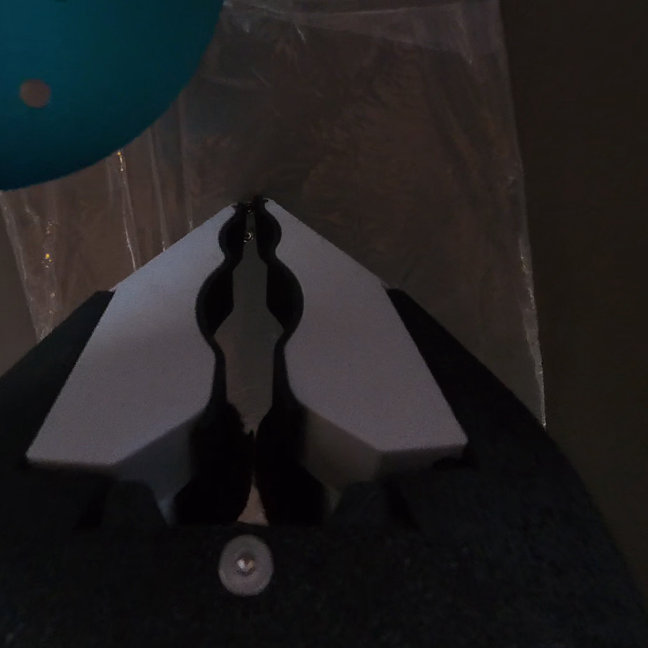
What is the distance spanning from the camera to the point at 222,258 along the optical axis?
10.1 cm

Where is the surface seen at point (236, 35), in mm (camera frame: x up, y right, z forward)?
(91, -27, 128)

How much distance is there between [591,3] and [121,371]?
17.3 centimetres

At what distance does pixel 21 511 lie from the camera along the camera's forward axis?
0.189 feet

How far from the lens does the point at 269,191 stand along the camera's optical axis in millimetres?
147

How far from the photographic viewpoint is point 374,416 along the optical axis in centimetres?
7.6

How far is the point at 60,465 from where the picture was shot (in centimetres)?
6.3

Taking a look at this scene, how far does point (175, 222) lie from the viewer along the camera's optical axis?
146mm

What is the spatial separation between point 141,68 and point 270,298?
0.217 ft

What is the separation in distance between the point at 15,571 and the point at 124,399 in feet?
0.086

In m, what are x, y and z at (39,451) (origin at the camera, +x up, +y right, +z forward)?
(-0.018, -0.041, 0.064)

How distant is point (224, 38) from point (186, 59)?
0.075 meters

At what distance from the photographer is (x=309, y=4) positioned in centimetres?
12.8

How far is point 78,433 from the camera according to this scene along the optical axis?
2.61 inches

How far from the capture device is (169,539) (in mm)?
55

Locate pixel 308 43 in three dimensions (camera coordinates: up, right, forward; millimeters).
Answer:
(89, -5, 132)

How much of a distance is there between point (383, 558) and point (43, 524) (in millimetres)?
41
